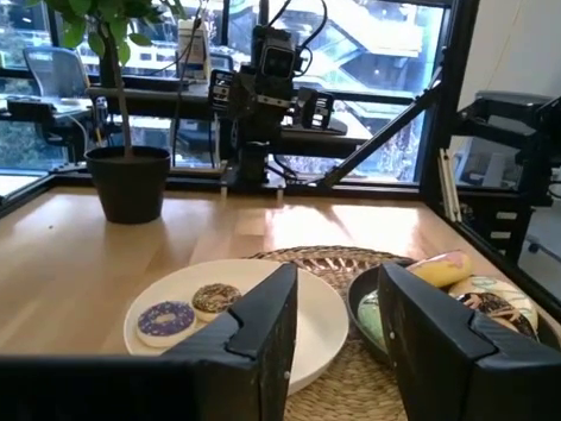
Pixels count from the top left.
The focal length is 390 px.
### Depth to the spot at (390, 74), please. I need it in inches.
122.5 inches

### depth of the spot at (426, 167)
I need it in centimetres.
72.0 centimetres

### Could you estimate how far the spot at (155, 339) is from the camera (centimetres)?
29.6 centimetres

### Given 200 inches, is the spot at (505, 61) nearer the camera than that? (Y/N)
Y

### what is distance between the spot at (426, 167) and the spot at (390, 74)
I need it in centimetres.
268.0 centimetres

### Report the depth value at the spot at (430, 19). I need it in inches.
118.7 inches

